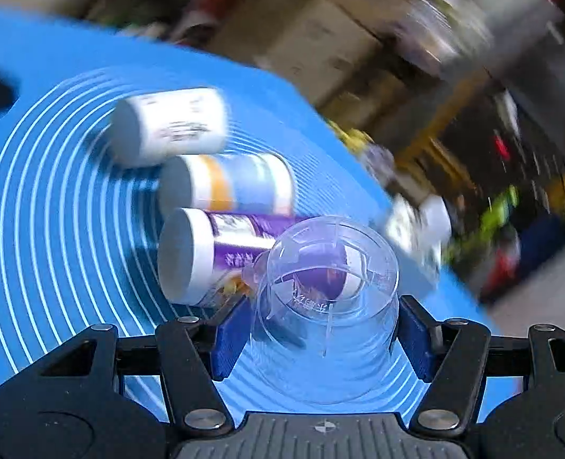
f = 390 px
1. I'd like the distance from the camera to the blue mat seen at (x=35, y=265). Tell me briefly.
Looking through the camera, the blue mat seen at (x=35, y=265) is about 18.6 cm away.
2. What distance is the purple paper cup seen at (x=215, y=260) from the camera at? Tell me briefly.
The purple paper cup seen at (x=215, y=260) appears at a camera distance of 20.7 cm.
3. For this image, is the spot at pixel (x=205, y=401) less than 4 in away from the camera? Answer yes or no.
yes
